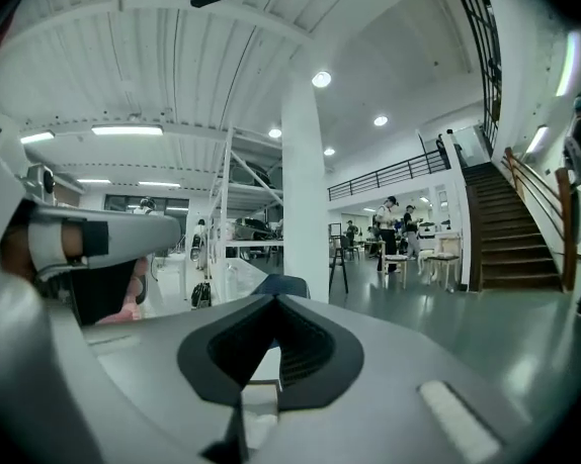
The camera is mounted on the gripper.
Input: Which has the larger depth value, the white pillar at 305,191 or pixel 204,173?
Output: Pixel 204,173.
Input: Which has the larger distance to the camera, pixel 368,292 or pixel 319,243?
Output: Pixel 368,292.
Input: Tell me if pixel 170,95 is nearer to the camera than 3 m. (Y/N)
Output: Y.
Input: Pixel 161,172 is how far from the camera, in meters?
Output: Approx. 3.44 m.
Input: Which is closer to the camera if you compare pixel 196,300 and pixel 173,226?
Output: Pixel 173,226.
Input: How far is pixel 173,226 located from the white pillar at 305,191, in meters?
Output: Approx. 1.03 m.
